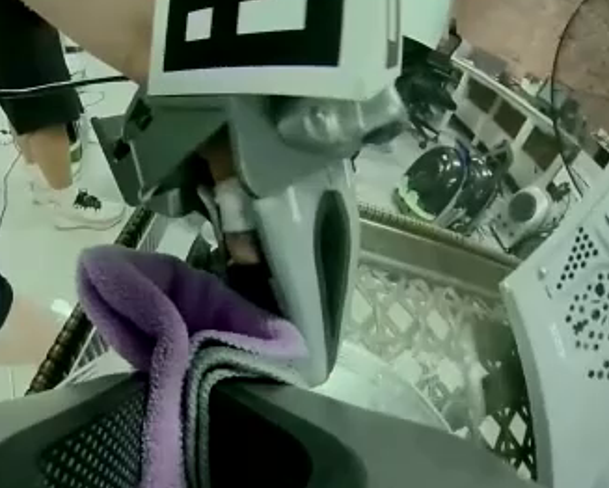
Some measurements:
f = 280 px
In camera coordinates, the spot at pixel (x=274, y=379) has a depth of 0.10 meters.
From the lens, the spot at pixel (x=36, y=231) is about 0.74 meters away.
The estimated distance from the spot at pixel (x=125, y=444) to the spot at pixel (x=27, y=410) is 0.03 meters.
